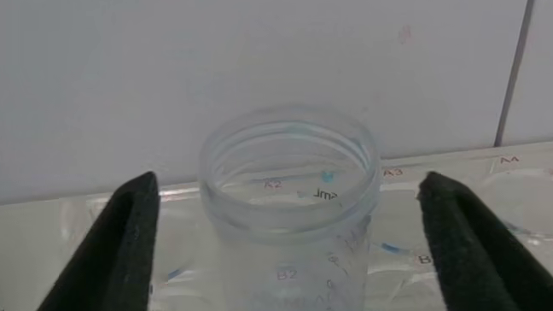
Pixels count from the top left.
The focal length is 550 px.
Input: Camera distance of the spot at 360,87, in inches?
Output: 10.4 inches
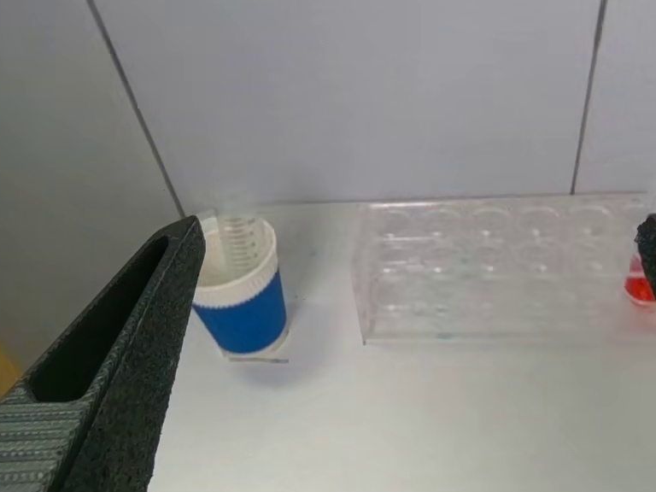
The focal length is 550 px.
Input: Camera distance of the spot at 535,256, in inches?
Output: 17.5 inches
